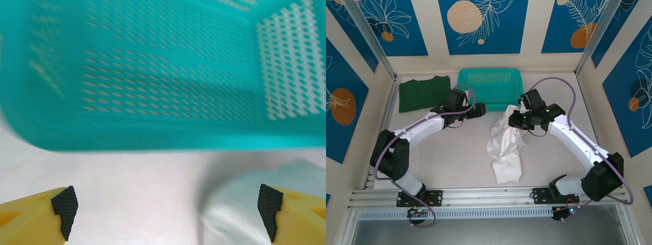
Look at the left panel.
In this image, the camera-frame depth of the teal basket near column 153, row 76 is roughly 25 centimetres.
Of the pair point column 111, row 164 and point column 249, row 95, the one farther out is point column 249, row 95.
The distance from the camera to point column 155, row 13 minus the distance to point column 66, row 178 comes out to 8 centimetres.
